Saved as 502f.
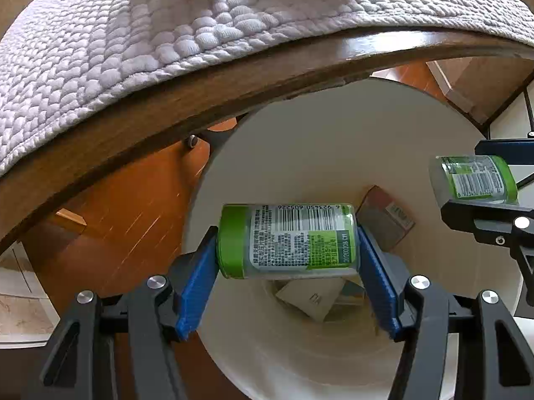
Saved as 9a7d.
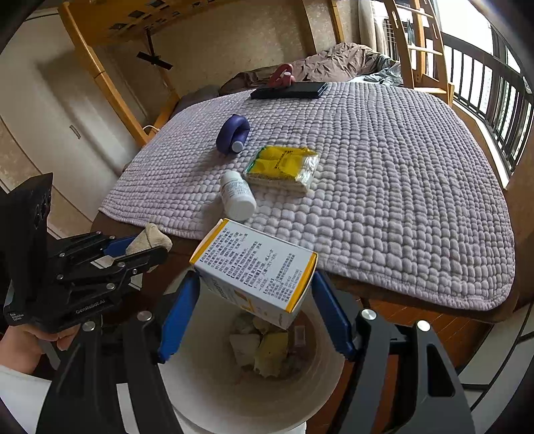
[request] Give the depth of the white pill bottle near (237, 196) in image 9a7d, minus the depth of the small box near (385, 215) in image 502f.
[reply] -87 mm
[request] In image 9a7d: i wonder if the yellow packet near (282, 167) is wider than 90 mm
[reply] No
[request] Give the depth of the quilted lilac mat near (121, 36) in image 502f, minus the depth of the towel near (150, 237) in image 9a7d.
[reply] -81 mm
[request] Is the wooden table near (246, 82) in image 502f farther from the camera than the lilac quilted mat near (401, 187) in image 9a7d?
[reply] No
